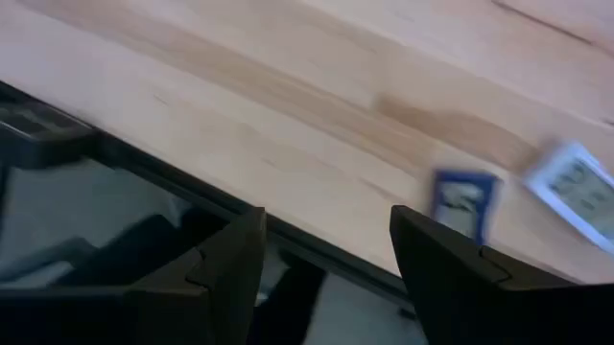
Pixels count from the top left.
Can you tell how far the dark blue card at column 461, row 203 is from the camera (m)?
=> 0.195
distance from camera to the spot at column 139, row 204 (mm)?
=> 251
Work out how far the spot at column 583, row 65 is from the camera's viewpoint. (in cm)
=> 17.9
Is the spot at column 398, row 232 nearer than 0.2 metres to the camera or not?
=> Yes
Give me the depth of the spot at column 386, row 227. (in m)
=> 0.223
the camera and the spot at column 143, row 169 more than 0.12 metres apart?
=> Yes
